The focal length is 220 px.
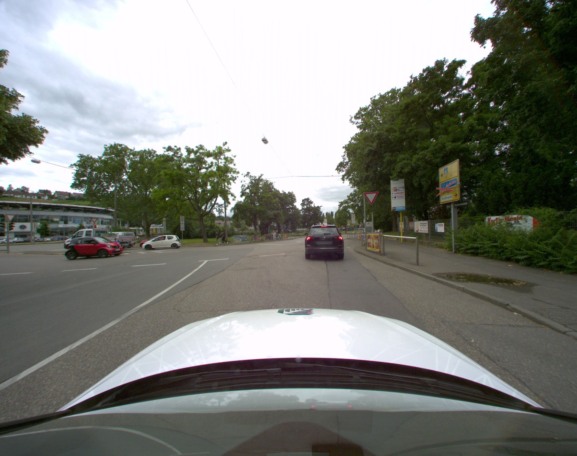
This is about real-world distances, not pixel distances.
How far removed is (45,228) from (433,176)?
9169 centimetres

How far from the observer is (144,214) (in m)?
41.4

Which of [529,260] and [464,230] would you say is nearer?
[529,260]

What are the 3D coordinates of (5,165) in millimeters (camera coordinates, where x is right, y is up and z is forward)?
(-9571, 2017, 7191)

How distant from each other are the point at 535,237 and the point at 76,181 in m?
56.7

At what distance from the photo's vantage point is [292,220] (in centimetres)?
6218

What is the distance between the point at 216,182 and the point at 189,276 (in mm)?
24294

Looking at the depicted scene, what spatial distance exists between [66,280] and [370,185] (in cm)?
2410

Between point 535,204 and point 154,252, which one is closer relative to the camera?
point 535,204

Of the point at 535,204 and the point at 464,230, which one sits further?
the point at 464,230

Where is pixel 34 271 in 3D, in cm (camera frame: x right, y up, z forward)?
(-1236, -210, 1034)

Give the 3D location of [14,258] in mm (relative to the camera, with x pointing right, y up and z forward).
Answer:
(-21397, -2415, 16600)

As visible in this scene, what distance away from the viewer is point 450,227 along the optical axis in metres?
10.4

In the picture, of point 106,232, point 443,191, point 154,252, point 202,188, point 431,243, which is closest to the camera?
point 443,191

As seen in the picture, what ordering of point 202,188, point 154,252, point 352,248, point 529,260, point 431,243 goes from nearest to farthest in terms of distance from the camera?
1. point 529,260
2. point 431,243
3. point 352,248
4. point 154,252
5. point 202,188

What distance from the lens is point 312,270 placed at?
7303mm

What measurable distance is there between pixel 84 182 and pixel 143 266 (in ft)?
148

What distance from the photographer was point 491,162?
12243 mm

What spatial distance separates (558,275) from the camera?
5237 millimetres

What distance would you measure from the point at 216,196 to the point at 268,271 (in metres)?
25.3

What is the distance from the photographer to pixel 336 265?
26.7 ft

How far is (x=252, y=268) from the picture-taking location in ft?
26.5

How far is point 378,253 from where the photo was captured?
10.5m
